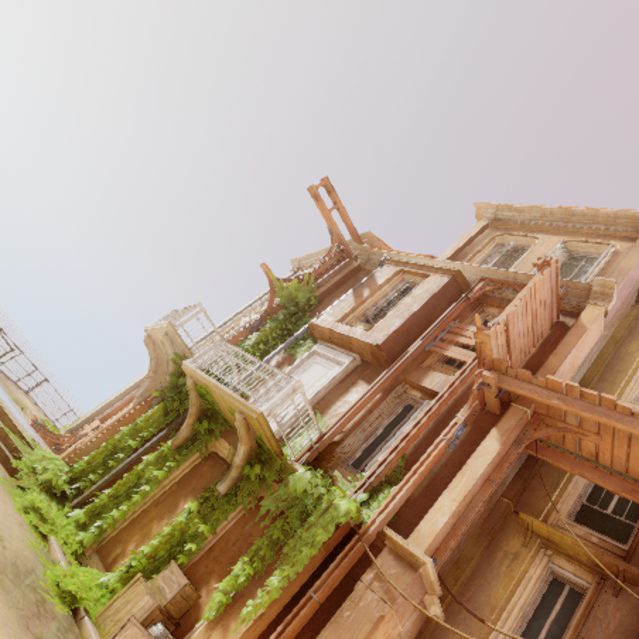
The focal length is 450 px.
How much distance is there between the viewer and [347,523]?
8636 mm

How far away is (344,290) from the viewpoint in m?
16.4

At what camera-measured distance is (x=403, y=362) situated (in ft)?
38.9

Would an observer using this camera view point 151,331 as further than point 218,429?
Yes

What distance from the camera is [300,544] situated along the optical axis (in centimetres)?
809

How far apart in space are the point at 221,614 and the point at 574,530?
7140 millimetres

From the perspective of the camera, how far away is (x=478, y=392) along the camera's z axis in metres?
9.84

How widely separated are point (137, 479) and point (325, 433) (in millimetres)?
4755

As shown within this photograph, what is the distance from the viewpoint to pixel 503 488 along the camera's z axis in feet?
33.0

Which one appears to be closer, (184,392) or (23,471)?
(23,471)

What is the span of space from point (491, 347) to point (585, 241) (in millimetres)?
7263

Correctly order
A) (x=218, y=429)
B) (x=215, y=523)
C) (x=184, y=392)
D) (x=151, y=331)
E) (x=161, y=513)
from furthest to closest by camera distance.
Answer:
(x=151, y=331), (x=184, y=392), (x=218, y=429), (x=161, y=513), (x=215, y=523)

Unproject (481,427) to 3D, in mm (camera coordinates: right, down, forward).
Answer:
(3483, 2347, 9846)

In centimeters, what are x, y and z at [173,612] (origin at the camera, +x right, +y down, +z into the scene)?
(-264, 530, 815)

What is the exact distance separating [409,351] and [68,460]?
969 cm

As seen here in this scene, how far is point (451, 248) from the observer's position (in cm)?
1590

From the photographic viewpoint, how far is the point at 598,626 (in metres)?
7.76

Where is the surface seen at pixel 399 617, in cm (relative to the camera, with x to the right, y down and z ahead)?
(129, 485, 742)

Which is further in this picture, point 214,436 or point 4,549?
point 214,436

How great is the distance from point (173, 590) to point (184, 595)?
0.24 metres

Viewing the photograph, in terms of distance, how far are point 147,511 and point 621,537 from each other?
10.2 metres

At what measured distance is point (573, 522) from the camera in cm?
957

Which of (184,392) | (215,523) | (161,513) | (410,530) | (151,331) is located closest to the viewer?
(410,530)
